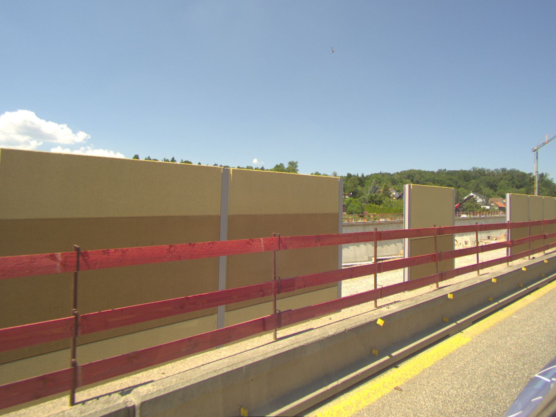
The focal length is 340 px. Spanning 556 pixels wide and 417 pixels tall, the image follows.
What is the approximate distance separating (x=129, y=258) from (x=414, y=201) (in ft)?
42.3

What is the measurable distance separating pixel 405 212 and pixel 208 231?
10.3 metres

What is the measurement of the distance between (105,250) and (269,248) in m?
4.53

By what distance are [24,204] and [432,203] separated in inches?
650

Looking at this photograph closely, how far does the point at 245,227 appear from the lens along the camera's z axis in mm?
9655

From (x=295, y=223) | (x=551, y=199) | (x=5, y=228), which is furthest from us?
(x=551, y=199)

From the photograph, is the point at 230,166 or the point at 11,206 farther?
the point at 230,166

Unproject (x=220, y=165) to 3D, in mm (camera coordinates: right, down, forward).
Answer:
(-1541, -1111, 9210)

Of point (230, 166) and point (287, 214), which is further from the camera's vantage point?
point (287, 214)

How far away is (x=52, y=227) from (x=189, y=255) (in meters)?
2.99

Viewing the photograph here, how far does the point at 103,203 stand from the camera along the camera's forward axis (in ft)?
23.7

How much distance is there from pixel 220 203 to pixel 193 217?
2.90ft

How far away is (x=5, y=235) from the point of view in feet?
20.1

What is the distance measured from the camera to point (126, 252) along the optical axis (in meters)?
7.50

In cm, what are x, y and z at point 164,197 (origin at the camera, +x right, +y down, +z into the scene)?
(-269, -25, 811)

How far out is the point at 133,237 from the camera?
762cm

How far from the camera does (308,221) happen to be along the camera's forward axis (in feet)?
37.3

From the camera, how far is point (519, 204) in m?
26.8

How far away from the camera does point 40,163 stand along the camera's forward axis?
6.49 meters

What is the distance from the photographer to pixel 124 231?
7.50 m

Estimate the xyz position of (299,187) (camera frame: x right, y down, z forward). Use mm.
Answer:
(682, -647, 11116)

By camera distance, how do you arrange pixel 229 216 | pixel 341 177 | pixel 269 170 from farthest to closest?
1. pixel 341 177
2. pixel 269 170
3. pixel 229 216

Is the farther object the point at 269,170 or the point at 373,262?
the point at 373,262
